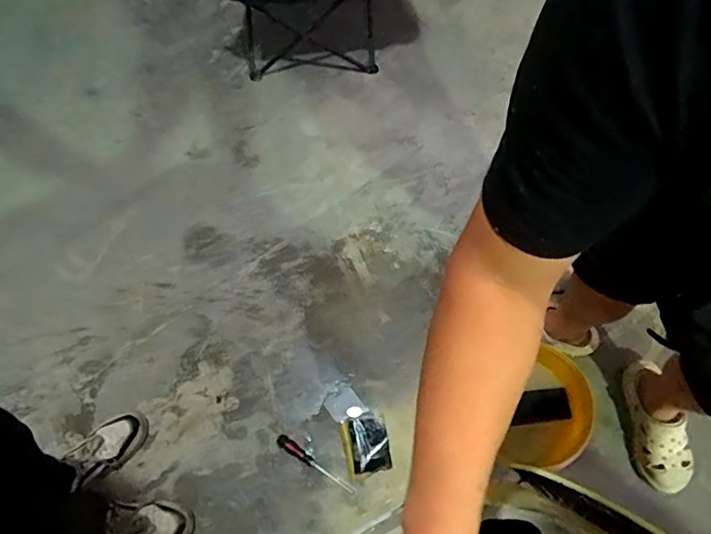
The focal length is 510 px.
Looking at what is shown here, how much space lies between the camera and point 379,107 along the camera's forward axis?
62.44 inches

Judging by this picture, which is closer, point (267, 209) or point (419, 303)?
point (419, 303)

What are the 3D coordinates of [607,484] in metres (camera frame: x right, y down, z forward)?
(0.573, 0.493, 1.154)

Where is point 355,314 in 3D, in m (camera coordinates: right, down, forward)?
(-0.001, 0.126, 1.336)

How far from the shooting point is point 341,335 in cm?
132.2

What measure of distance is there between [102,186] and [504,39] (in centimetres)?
136.9

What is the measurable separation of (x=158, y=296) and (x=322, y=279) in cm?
45.2

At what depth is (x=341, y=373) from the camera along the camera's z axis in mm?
1281

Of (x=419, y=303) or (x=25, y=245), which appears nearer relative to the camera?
(x=419, y=303)

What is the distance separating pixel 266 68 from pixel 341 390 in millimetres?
1060

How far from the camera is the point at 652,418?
110.8 centimetres

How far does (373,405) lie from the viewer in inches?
49.30

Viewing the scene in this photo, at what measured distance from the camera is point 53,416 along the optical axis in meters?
1.280

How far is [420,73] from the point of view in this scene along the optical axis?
5.390 feet

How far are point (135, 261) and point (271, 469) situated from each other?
67.9cm

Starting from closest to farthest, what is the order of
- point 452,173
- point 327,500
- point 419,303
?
point 327,500 → point 419,303 → point 452,173

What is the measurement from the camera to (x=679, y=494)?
3.737 ft

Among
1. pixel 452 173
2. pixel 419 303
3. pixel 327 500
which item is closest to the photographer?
pixel 327 500

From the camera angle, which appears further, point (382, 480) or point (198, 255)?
point (198, 255)

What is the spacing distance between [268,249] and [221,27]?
837mm

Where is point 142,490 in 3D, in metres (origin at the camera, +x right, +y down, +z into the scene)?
(-0.502, 0.527, 1.200)

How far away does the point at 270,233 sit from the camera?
1.458m

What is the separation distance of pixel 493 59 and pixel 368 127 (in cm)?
50.5
